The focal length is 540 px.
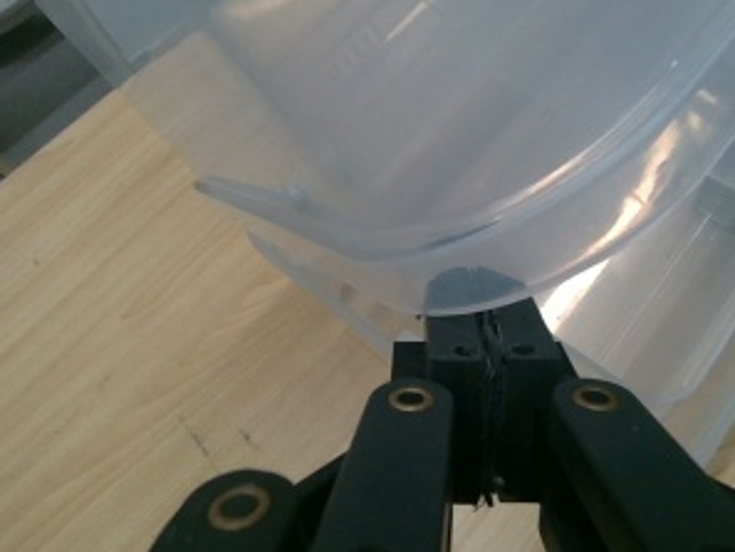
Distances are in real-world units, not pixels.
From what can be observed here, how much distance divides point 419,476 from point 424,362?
0.035 metres

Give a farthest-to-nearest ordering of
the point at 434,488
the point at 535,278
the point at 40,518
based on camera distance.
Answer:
1. the point at 40,518
2. the point at 535,278
3. the point at 434,488

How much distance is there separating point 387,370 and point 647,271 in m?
0.142

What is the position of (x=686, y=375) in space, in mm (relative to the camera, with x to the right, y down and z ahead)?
(147, 46, 234)

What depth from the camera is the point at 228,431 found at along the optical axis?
28.8 cm

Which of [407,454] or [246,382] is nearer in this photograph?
[407,454]

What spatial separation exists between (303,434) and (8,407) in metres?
0.186

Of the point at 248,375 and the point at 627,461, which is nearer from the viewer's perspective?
the point at 627,461

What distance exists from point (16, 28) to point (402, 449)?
2081 millimetres

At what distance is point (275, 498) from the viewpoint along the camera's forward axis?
5.8cm

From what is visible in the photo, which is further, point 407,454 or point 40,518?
point 40,518

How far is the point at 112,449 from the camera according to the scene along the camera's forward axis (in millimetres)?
302

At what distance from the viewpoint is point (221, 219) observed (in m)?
0.355

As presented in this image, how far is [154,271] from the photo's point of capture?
35.0 centimetres

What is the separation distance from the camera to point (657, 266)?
0.261 metres

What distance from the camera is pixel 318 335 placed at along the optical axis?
0.300 metres

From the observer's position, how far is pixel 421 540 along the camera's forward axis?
49 millimetres

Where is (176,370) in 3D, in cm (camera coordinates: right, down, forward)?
(-10.7, 5.3, 31.3)

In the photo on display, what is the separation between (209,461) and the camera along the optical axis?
284mm

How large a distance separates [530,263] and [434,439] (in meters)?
0.052

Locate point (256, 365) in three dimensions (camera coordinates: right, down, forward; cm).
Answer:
(-6.0, 4.9, 30.1)

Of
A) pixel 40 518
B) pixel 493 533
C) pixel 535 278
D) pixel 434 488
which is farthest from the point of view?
pixel 40 518
